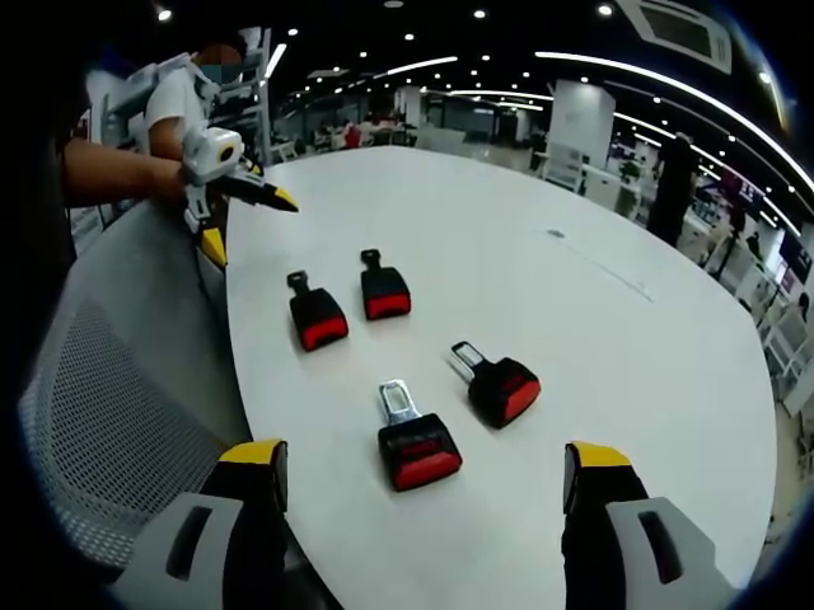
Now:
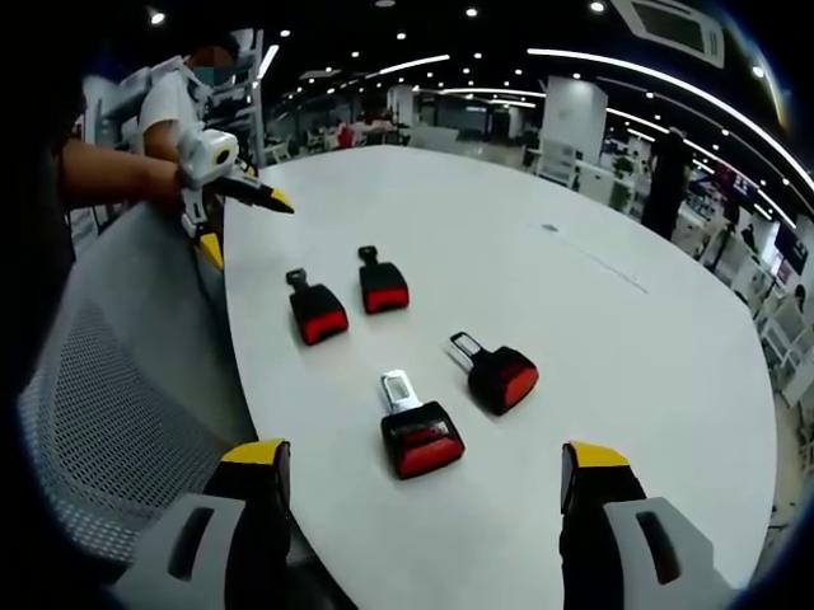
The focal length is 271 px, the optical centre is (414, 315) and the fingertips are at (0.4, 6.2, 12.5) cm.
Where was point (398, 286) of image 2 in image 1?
[400, 292]
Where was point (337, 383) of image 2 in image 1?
[335, 391]
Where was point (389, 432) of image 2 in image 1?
[386, 444]
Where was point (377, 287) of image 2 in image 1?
[378, 293]
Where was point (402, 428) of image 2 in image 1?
[399, 440]
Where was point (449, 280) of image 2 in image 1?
[452, 286]
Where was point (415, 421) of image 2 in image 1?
[413, 433]
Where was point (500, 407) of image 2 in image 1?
[500, 421]
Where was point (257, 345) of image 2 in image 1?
[256, 349]
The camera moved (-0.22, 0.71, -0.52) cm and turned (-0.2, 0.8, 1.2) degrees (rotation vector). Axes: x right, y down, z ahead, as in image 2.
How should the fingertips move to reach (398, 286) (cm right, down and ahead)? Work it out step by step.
Match in image 1: (400, 292)
Lens distortion: small
Corrected for the turn = (400, 292) rotated by (0.2, -0.8, -1.2) degrees = (396, 291)
Shift in y = 291 − 286 = 5 px, too small to triangulate
Depth ≈ 30.2 cm
Right of the camera = (x − centre x) × depth ÷ focal length = (398 − 414) × 30.2 ÷ 271 = -1.8 cm
Down from the camera = (y − centre y) × depth ÷ focal length = (286 − 315) × 30.2 ÷ 271 = -3.2 cm
Offset = (right, down, depth) − fingertips = (-1.8, -3.2, 30.2) − (0.4, 6.2, 12.5) = (-2.2, -9.4, 17.7) cm
Would the fingertips close on that exact spot? no
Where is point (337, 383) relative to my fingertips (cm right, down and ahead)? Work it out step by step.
Match in image 1: (335, 391)
Lens distortion: small
Corrected for the turn = (335, 391) rotated by (0.2, -0.8, -1.2) degrees = (333, 392)
Shift in y = 392 − 383 = 9 px, too small to triangulate
Depth ≈ 23.9 cm
Right of the camera ≈ -7.2 cm
Down from the camera ≈ 6.3 cm
Offset = (right, down, depth) − fingertips = (-7.2, 6.3, 23.9) − (0.4, 6.2, 12.5) = (-7.6, 0.1, 11.4) cm
Would the fingertips close on that exact spot? no
